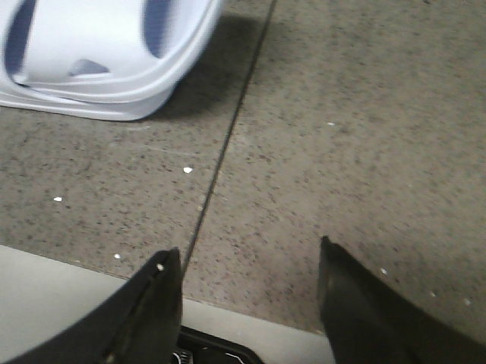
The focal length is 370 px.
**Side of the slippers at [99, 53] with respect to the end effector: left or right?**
left

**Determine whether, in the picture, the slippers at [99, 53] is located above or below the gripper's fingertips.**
above

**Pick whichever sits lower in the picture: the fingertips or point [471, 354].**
point [471, 354]

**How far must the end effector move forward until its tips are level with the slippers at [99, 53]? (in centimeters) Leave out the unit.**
15

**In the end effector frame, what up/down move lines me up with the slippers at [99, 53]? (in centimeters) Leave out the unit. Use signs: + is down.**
-6

